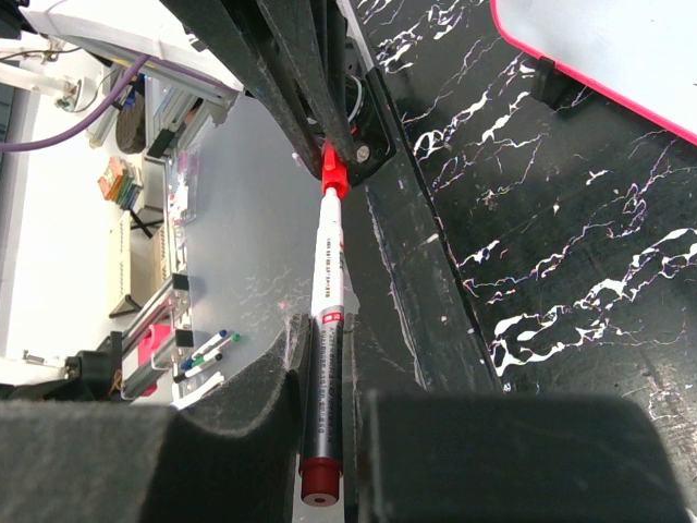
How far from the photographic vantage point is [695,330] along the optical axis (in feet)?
0.91

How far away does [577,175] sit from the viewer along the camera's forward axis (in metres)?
0.35

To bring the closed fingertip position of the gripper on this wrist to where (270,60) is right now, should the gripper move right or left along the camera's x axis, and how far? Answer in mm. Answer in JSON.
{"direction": "left", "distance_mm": 25}

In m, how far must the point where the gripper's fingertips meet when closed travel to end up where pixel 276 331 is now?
0.48

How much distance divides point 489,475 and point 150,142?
1146mm

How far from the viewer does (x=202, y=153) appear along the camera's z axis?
0.90m

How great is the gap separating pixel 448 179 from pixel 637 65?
0.18 m

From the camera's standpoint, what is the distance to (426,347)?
427mm

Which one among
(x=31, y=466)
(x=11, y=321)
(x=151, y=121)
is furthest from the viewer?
(x=11, y=321)

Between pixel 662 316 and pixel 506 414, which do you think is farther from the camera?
pixel 662 316

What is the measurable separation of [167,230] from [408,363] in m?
0.69

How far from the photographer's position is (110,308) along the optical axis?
2.53 metres

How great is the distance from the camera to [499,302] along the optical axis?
1.245 feet

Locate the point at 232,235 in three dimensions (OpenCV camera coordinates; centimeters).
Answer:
(-18.3, -4.0, 75.1)

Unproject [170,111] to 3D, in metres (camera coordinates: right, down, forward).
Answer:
(-0.374, -0.315, 0.996)

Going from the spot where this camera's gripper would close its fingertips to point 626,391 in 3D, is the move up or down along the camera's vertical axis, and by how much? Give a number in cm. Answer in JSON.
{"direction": "down", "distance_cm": 6.5}

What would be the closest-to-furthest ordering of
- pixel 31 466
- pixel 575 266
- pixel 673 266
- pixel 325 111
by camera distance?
pixel 31 466
pixel 325 111
pixel 673 266
pixel 575 266

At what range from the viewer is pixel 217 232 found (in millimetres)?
794

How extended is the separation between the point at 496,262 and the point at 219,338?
45.8 centimetres

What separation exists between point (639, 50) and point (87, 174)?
10.142ft

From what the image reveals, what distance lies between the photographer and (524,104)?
0.39 m

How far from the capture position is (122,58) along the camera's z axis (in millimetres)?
442

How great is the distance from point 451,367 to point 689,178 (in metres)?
0.22

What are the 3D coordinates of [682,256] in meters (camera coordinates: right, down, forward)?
(0.209, -0.003, 0.290)

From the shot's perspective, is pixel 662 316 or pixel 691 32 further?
pixel 662 316

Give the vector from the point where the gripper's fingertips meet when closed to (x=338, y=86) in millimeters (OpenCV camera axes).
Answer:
(2, -96, 58)

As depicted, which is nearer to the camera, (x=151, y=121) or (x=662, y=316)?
(x=662, y=316)
